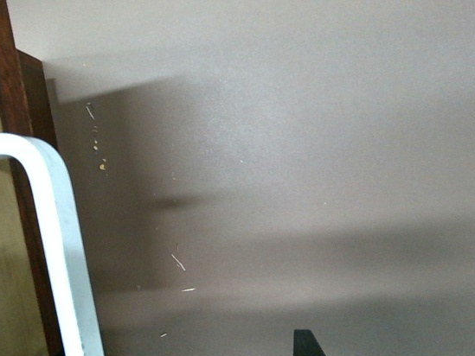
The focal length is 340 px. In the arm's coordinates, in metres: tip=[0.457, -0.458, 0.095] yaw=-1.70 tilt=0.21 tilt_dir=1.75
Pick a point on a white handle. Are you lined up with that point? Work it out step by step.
White handle: pixel (43, 164)
Where the gripper would land: (229, 269)
Offset right in the picture ≈ -0.039 m
Offset up in the picture ≈ 0.086 m
Picture right, in the arm's axes = (cos(yaw), sin(yaw)) = (cos(-1.70), sin(-1.70)) = (-0.129, -0.992)
Picture up, in the arm's axes = (-sin(yaw), cos(yaw)) = (0.992, -0.129)
Move = offset right × picture right + offset up × picture up = -0.039 × (-0.129, -0.992) + 0.086 × (0.992, -0.129) = (0.090, 0.028) m
New position = tip + move = (0.457, -0.458) + (0.090, 0.028) = (0.547, -0.430) m
Length of the move = √(0.090² + 0.028²) = 0.094 m
Lined up (within 0.02 m)? 0.094 ≥ 0.02, so no
